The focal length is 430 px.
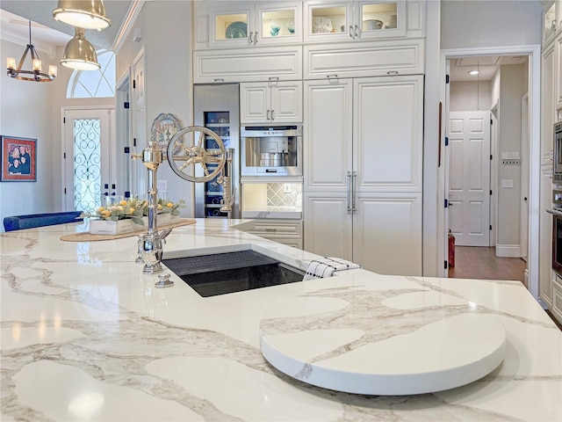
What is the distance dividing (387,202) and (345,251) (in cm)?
59

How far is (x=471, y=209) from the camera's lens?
7355mm

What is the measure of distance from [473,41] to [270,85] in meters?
1.98

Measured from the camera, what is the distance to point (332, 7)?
3.98m

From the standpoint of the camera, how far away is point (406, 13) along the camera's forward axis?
3795 millimetres

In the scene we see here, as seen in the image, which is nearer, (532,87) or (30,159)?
(532,87)

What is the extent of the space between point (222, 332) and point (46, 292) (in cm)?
62

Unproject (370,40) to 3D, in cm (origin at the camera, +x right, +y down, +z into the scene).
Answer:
(80, -152, 388)

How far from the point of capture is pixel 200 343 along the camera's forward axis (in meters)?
0.82

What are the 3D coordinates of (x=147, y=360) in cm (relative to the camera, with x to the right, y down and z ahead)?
(-23, 25, 74)

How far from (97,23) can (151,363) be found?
2216mm

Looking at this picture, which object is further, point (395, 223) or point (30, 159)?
point (30, 159)

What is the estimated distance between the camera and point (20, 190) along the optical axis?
6.80 meters

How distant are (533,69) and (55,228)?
4198mm

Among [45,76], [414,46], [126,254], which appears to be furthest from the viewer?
[45,76]

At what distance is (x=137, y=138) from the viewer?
509 centimetres

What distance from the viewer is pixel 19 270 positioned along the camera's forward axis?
1.49 meters

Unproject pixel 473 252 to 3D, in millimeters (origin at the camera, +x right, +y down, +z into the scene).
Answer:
(2985, 646, 6734)

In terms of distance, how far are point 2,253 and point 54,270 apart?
1.68ft

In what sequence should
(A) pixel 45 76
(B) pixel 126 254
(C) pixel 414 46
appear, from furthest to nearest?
(A) pixel 45 76
(C) pixel 414 46
(B) pixel 126 254

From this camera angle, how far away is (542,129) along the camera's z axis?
395 centimetres

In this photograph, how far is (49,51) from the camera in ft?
23.7

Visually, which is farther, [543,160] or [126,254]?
[543,160]
